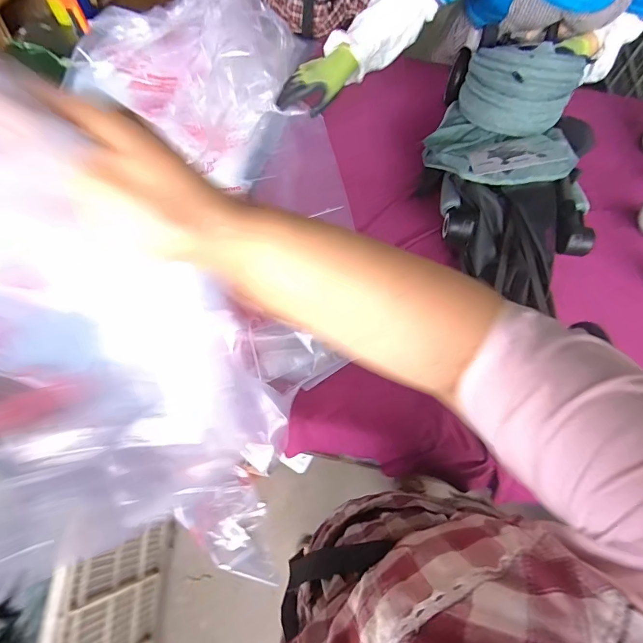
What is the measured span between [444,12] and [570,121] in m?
0.574

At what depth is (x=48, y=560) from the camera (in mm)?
748

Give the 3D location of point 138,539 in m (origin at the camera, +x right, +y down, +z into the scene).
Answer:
(-0.515, 0.615, 1.067)

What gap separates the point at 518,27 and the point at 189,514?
6.031ft

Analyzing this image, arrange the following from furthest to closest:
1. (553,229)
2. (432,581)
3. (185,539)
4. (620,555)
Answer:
(185,539), (553,229), (432,581), (620,555)

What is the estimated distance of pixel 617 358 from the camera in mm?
230

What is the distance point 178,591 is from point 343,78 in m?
1.591

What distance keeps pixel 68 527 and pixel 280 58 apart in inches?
50.04

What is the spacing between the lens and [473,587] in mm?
210

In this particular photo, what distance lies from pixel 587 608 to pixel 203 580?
4.708 ft

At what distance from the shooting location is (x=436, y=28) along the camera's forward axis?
51.49 inches

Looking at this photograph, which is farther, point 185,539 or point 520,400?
point 185,539

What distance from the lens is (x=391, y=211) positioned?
1.048m

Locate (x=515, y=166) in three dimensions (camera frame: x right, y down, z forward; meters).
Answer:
(0.366, -0.293, 0.715)

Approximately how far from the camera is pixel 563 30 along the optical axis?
1128 millimetres

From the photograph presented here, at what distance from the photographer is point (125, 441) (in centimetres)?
34.0

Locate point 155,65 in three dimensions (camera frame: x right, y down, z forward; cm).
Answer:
(-47.0, -72.7, 107.4)

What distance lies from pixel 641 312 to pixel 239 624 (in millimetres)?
1541

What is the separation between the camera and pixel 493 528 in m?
0.256

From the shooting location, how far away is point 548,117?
0.878 m

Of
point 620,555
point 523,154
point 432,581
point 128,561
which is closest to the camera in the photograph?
point 620,555

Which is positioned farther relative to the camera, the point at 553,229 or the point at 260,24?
the point at 260,24

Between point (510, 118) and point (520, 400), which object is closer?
point (520, 400)
